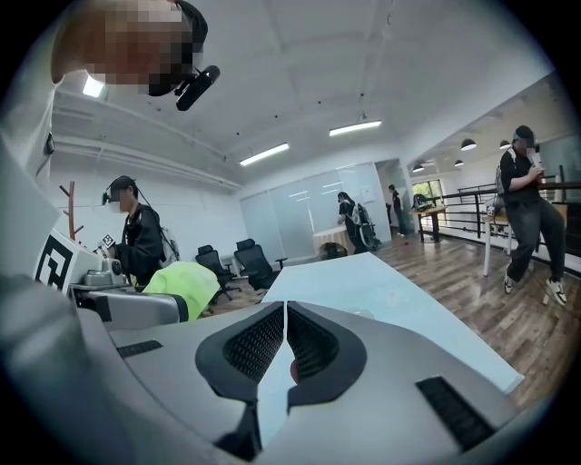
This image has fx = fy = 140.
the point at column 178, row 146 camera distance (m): 2.17
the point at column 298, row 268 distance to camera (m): 1.15
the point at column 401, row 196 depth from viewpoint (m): 3.34
